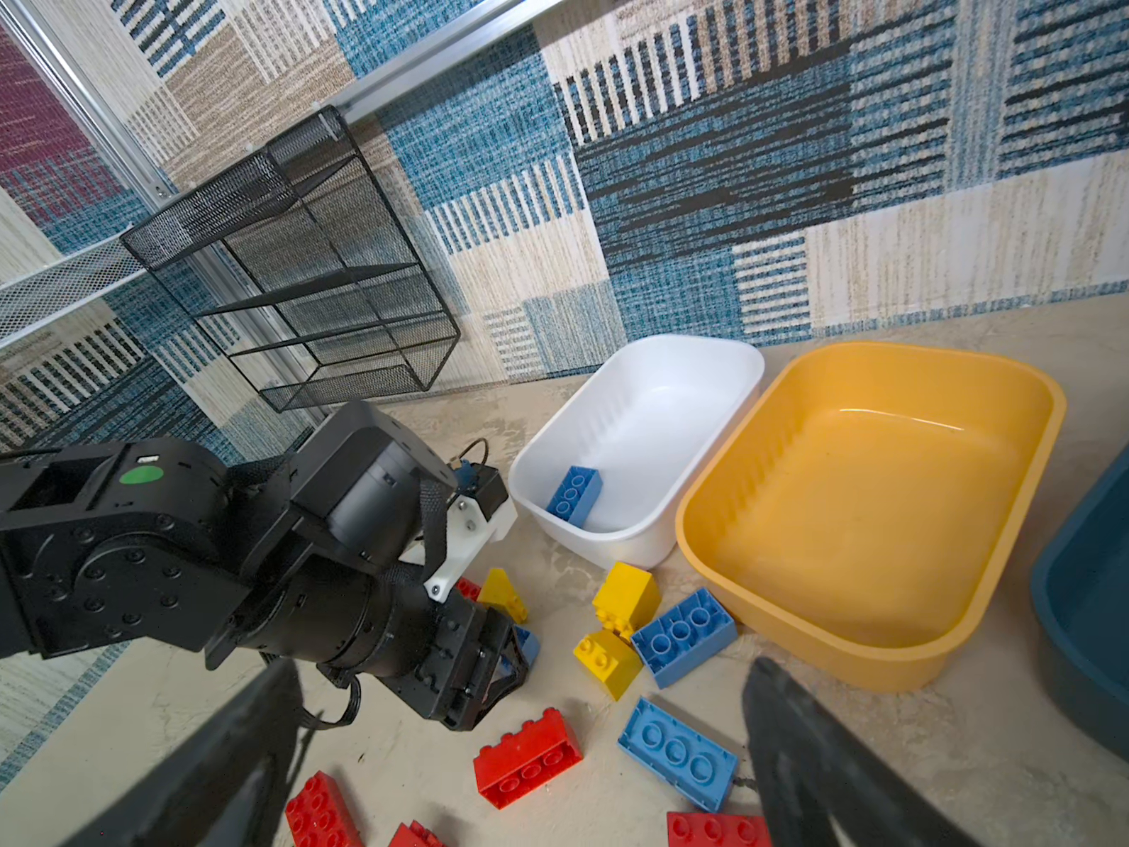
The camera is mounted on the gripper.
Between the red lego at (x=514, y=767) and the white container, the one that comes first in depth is the red lego.
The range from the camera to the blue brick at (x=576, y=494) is 0.45 metres.
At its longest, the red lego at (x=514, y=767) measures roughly 0.07 metres.
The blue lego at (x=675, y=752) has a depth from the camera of 0.29 metres.
